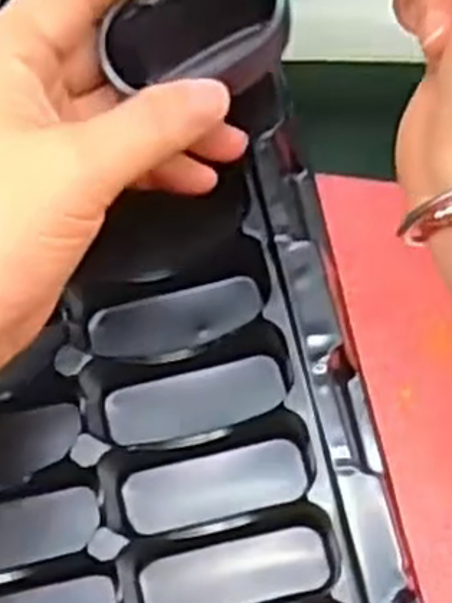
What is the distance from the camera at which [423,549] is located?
329mm

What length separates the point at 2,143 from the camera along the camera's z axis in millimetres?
275

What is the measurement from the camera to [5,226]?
274mm

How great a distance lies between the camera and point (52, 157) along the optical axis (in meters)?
0.28

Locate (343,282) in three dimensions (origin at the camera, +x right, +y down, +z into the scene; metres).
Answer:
(0.042, -0.006, 0.358)

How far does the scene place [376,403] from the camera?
34.6 cm

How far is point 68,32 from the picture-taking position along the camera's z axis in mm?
300

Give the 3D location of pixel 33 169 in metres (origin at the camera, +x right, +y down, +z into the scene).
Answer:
(-0.052, -0.035, 0.274)

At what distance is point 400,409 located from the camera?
345mm

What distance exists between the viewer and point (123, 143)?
281 millimetres

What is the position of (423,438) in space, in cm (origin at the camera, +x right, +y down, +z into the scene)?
(6.9, 4.8, 34.1)

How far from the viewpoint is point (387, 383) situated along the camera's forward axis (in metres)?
0.35
